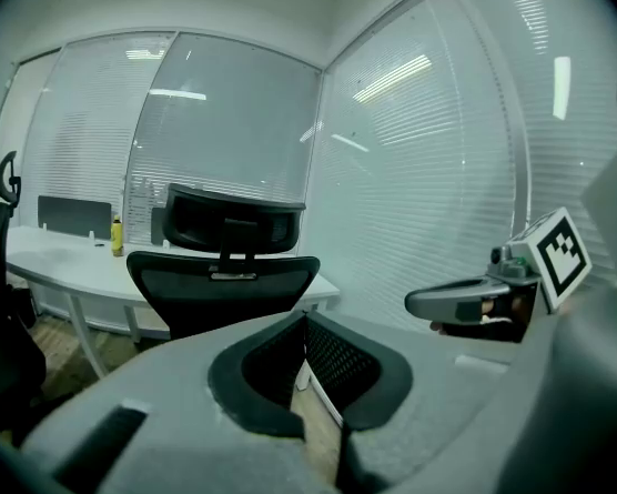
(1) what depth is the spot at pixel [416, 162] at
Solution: around 49.3 cm
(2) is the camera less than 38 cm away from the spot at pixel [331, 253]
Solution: no
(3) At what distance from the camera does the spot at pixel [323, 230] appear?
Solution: around 100.3 cm
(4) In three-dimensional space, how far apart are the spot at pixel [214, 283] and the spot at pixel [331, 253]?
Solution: around 66.3 cm
